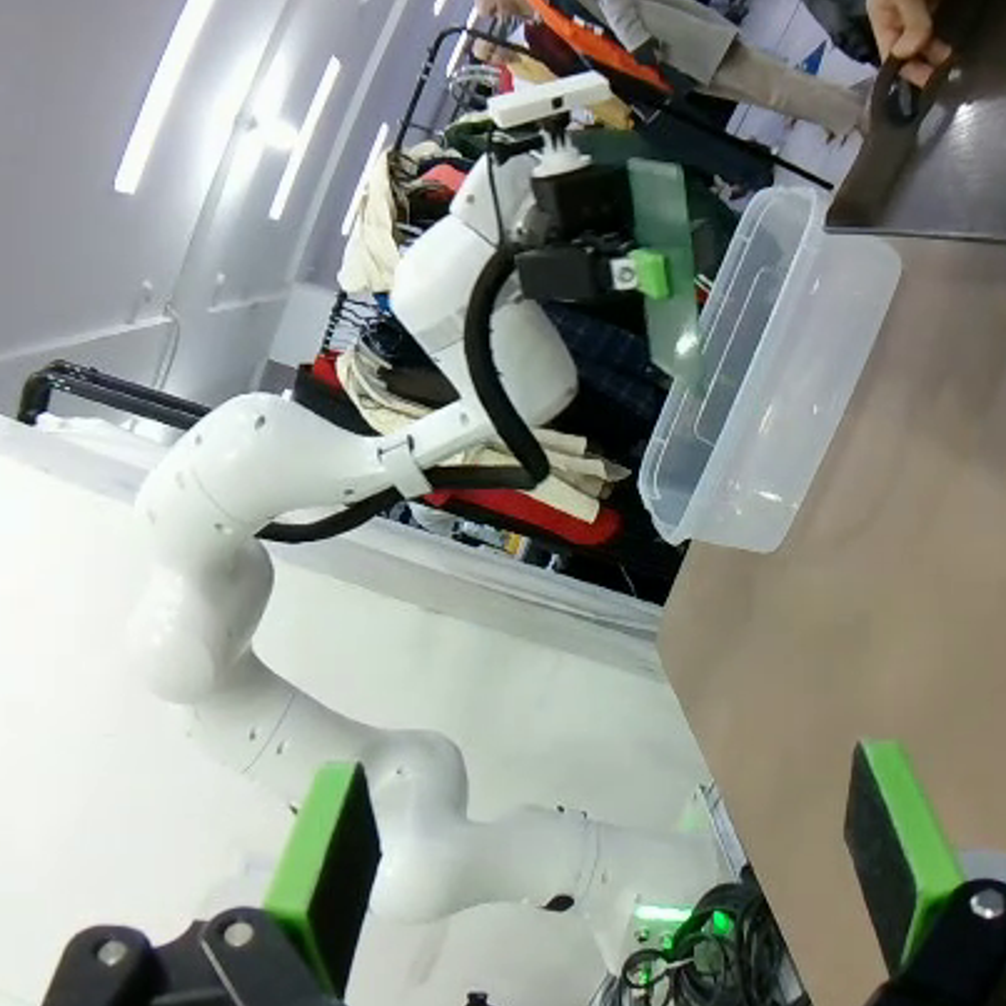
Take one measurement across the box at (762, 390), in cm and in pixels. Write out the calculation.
Physical size ≈ 27.3 cm
Edge pixels: (701, 539), (827, 232)
Apparent size = √((827 - 701)² + (539 - 232)²) = 332 px
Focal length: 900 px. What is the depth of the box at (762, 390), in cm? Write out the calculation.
Distance = focal length × physical size / apparent size = 900 × 27.3 / 332 = 74.0 cm
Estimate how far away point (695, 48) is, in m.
2.929
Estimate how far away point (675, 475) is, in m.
0.894
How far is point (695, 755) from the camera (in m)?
2.143
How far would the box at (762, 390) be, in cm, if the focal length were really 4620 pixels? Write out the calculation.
Distance = focal length × physical size / apparent size = 4620 × 27.3 / 332 = 379.9 cm
